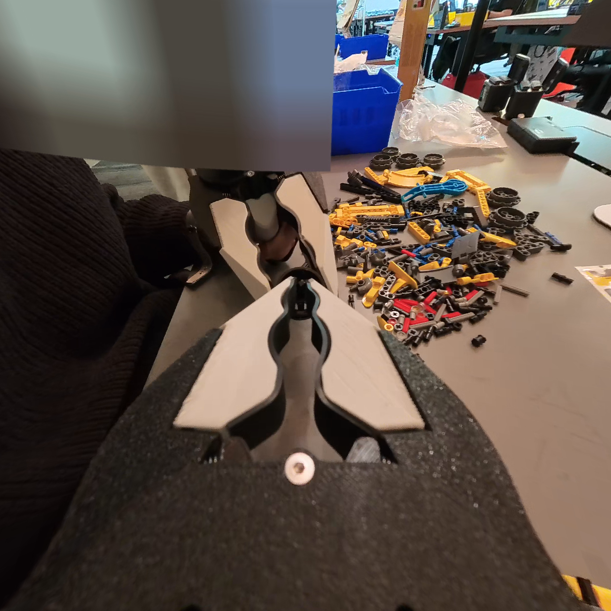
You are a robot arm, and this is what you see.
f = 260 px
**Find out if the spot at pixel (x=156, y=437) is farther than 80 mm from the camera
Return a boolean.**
false

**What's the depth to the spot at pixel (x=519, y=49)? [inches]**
89.8 in.

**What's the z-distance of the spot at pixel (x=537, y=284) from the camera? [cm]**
24.5 cm from the camera.

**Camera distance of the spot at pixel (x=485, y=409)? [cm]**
17.6 cm, roughly.

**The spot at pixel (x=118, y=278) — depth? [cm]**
Roughly 23.0 cm from the viewpoint.

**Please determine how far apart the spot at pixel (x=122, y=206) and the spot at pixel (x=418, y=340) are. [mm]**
The distance is about 369 mm.

